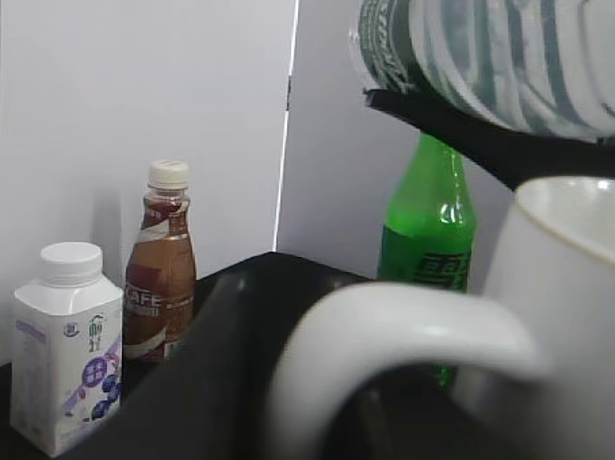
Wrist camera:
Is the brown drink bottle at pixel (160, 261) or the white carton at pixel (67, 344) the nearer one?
white carton
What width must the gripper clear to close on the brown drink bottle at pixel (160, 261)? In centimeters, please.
5.3
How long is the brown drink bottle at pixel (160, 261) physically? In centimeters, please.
15.9
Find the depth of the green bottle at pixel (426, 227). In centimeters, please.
44.5
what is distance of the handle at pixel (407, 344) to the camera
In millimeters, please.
79
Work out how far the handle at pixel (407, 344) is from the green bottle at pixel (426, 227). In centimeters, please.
37.8
